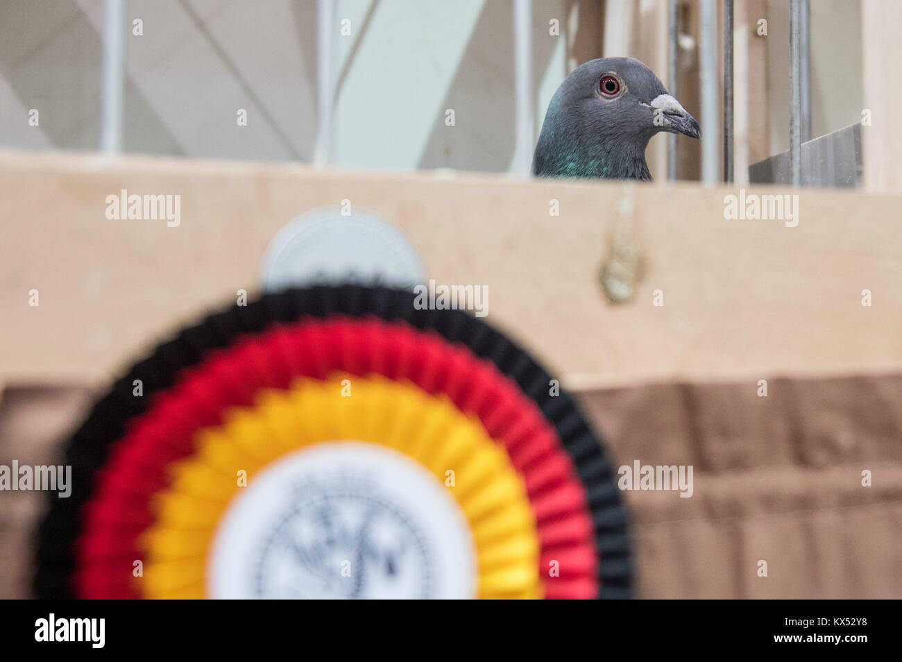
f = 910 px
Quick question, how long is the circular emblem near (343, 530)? 5.2 cm
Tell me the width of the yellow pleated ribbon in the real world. 7.5 cm
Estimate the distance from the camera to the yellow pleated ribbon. 18.7 cm
